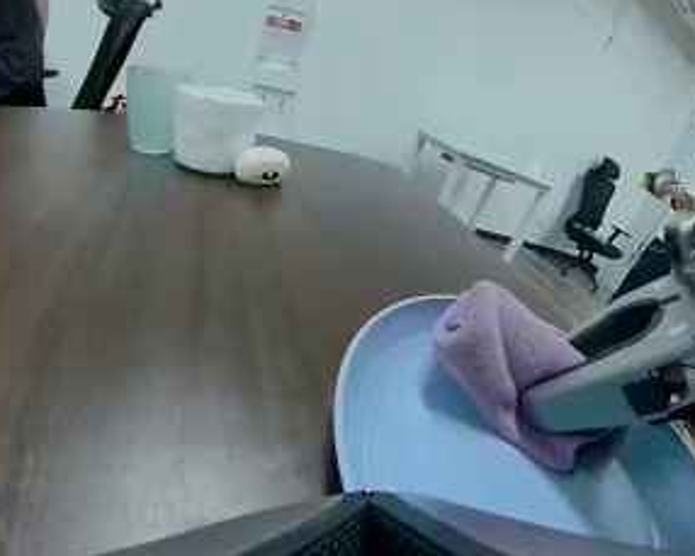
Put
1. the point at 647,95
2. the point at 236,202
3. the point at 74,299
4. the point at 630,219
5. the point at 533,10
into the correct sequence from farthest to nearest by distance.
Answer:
the point at 630,219 → the point at 647,95 → the point at 533,10 → the point at 236,202 → the point at 74,299

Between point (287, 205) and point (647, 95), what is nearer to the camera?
point (287, 205)

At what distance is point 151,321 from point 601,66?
14.164ft

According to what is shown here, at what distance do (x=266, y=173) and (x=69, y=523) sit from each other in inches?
14.96

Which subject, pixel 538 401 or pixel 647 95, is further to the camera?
pixel 647 95

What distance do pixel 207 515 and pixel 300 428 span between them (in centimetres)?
5.9

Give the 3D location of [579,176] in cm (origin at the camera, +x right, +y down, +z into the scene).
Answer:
(241.2, -112.1, 345.5)

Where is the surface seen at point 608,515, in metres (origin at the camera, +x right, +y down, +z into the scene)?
(0.146, 0.129, 0.152)

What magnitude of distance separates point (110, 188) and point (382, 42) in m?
2.63

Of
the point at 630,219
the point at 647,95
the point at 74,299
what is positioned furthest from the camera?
the point at 630,219

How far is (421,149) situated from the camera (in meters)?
2.82

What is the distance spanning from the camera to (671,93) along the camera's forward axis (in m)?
3.33

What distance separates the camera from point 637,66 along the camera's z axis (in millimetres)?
3053

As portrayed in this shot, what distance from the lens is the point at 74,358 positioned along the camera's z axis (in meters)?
0.15

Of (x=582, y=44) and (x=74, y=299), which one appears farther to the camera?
(x=582, y=44)

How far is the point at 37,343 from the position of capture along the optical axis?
0.15 m

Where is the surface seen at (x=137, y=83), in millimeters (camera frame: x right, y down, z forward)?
(-245, -233, 383)

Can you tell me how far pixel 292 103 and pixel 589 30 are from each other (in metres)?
2.83

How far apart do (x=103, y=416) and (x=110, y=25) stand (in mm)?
1423

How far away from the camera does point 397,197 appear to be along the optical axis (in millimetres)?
559

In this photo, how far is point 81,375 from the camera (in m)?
0.15

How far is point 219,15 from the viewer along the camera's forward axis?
6.590ft

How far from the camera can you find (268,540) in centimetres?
7.2
